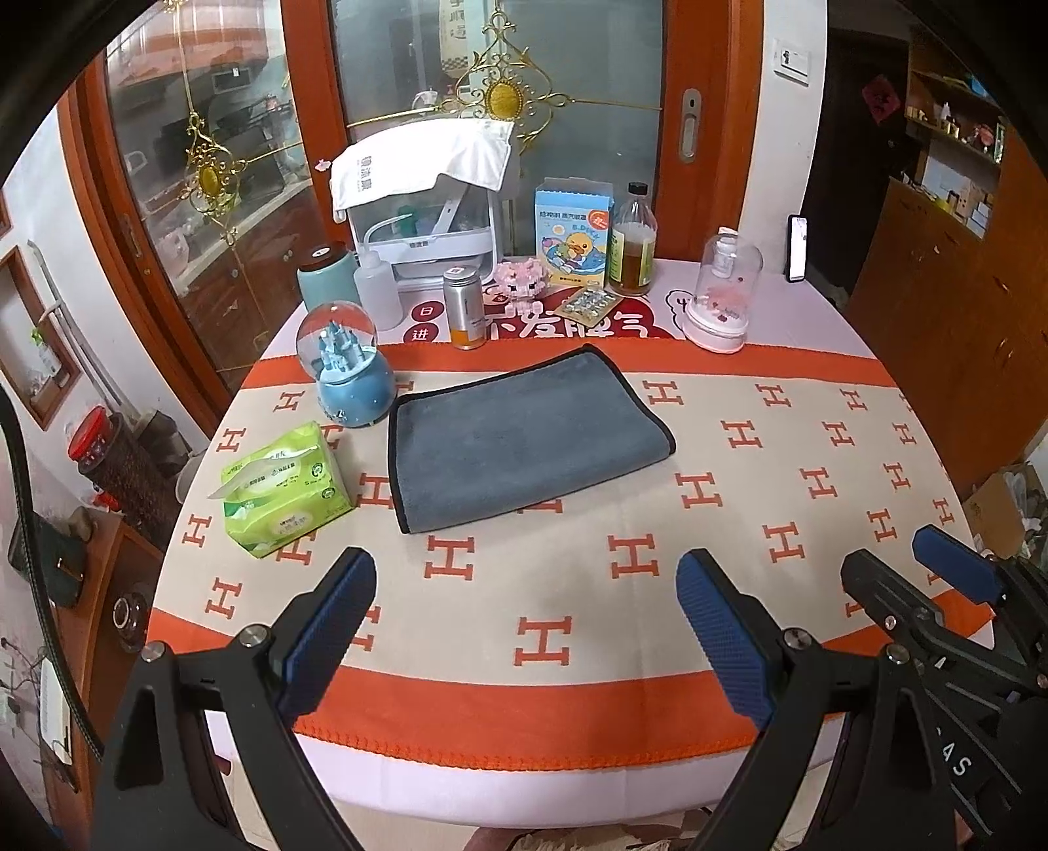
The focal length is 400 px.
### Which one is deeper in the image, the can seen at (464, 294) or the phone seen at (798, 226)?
phone

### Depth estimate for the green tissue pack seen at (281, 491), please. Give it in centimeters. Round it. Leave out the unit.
34

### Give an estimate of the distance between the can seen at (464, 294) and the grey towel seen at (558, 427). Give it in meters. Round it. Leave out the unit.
0.22

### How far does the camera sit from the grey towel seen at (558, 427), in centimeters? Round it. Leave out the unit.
44

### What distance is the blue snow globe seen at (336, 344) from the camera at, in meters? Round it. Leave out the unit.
0.41

